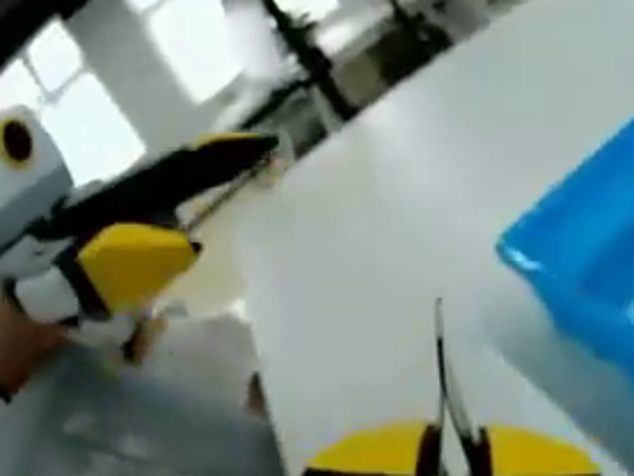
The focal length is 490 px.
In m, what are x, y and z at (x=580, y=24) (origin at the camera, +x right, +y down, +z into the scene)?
(0.328, -0.277, 0.511)

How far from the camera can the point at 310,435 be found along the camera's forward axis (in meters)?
0.284

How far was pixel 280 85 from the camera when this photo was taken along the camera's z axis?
2.654 ft

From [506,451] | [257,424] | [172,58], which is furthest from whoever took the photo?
[172,58]

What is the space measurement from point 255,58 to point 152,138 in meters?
3.519

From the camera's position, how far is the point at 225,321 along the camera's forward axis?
3.089ft

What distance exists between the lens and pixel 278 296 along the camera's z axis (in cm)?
46.1

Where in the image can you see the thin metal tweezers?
(438,381)

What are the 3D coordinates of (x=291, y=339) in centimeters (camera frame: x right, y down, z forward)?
(-2.2, 8.1, 38.4)

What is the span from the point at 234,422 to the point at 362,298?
0.435 ft

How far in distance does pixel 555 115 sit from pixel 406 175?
0.530 feet

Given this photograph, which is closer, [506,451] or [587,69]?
[506,451]

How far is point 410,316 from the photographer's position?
308 mm

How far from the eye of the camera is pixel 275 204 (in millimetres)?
697

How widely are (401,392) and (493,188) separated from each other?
7.19 inches

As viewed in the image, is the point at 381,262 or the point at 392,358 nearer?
the point at 392,358

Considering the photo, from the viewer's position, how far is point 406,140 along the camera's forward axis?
1.832ft

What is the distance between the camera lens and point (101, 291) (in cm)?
17.9
